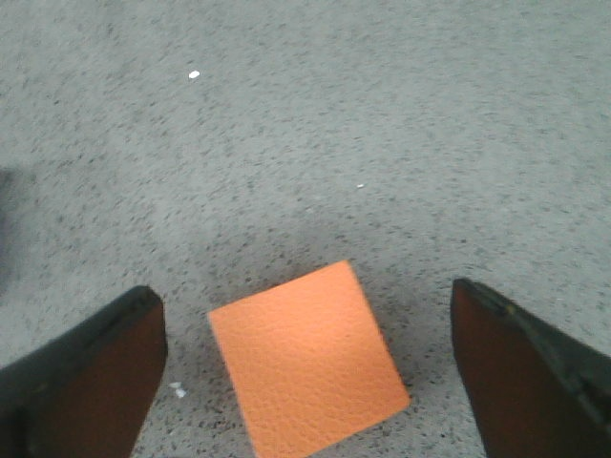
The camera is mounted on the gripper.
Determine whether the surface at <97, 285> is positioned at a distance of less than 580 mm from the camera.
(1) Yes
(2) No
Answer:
1
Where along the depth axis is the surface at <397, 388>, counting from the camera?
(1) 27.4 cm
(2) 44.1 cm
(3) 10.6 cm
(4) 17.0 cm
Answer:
4
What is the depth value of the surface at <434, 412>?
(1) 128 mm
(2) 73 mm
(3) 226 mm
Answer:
3
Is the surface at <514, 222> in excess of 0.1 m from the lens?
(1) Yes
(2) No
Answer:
1
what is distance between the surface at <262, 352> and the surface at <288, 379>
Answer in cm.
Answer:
1.3 cm
